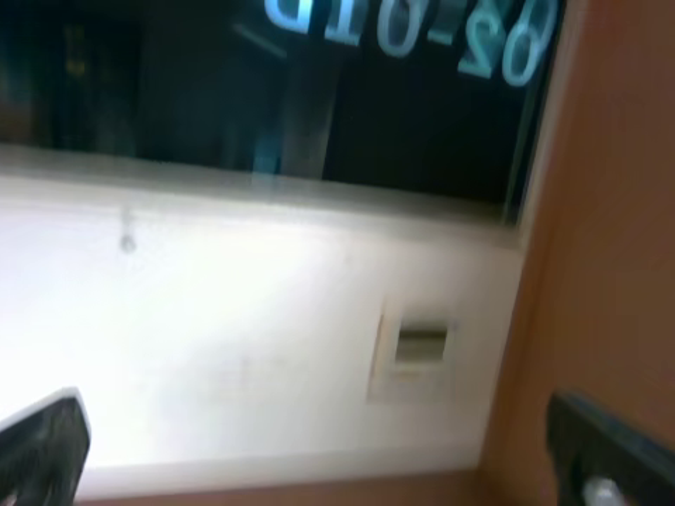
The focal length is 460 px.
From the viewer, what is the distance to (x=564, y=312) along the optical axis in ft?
2.04

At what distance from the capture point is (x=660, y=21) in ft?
1.76

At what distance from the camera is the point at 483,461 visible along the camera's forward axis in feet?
2.35

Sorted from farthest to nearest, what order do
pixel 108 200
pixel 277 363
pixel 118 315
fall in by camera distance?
pixel 277 363
pixel 118 315
pixel 108 200

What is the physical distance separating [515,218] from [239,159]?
40.4 centimetres

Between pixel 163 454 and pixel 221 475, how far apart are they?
0.08 meters

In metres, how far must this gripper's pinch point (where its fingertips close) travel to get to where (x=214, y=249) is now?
0.43

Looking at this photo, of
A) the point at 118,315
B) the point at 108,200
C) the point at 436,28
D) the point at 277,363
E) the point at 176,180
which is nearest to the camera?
the point at 108,200

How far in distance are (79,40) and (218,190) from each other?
0.689 feet

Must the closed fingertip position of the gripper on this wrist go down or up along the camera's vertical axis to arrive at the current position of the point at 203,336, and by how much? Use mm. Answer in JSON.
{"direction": "down", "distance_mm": 62}

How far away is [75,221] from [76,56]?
0.573 feet

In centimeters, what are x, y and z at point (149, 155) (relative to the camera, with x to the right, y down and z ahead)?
(-21.2, -11.1, 50.1)

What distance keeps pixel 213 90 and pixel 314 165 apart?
150mm

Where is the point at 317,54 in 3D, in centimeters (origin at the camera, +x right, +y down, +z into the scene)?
(-2.5, -24.1, 55.1)

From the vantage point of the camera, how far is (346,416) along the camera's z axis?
0.62 m

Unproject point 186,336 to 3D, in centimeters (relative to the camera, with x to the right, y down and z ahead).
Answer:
(-17.3, 9.6, 51.0)

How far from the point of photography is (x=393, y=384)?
2.070 feet

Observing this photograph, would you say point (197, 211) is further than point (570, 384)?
No

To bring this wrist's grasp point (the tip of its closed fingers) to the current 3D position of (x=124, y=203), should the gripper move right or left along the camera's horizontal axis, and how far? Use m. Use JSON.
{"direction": "left", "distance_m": 0.212}

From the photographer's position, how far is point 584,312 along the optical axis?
0.60 m

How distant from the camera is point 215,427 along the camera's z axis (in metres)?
0.55

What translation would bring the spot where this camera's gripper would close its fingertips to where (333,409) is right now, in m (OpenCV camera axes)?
(0.002, 0.173, 0.511)

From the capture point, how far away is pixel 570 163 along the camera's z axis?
629 millimetres

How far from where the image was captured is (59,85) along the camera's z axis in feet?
1.49

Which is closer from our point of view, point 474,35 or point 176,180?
point 176,180

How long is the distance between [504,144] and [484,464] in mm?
485

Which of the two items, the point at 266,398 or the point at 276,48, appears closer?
the point at 276,48
